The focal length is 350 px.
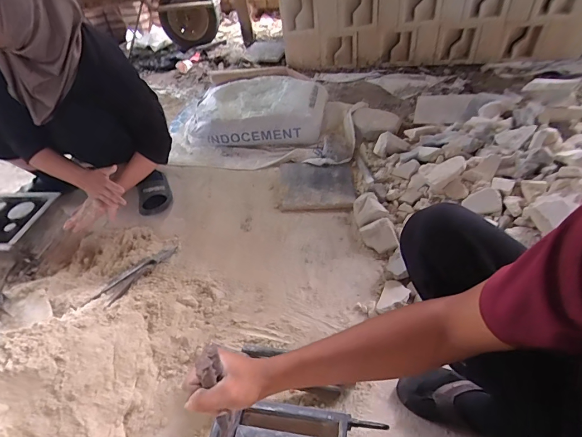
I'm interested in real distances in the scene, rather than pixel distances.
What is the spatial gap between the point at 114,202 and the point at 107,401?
50.7 centimetres

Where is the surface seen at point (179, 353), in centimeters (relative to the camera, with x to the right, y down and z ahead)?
(-25.8, 31.2, 80.6)

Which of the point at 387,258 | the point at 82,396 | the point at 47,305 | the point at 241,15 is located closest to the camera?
the point at 82,396

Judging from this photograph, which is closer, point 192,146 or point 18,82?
point 18,82

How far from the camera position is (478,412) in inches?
24.45

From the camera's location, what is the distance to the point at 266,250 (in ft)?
3.42

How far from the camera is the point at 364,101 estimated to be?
161.6 cm

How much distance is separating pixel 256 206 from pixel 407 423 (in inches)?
29.65

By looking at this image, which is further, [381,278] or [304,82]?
[304,82]

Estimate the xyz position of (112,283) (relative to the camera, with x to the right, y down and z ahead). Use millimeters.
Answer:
(-457, 168, 892)

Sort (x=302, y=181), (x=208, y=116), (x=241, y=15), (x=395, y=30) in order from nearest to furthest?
(x=302, y=181) < (x=208, y=116) < (x=395, y=30) < (x=241, y=15)

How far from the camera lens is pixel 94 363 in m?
0.67

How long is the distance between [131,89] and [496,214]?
111.8cm

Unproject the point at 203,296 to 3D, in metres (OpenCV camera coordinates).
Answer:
(-0.232, 0.208, 0.926)

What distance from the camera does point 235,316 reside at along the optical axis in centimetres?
88.5

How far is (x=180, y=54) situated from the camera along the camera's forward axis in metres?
2.18

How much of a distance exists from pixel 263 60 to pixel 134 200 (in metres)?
1.27

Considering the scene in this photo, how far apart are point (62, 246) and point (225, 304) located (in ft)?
1.91

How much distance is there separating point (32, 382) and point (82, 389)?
83 millimetres

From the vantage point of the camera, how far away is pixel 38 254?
102.9 centimetres

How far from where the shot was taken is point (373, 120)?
1.46 metres

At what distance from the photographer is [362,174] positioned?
124.7 cm
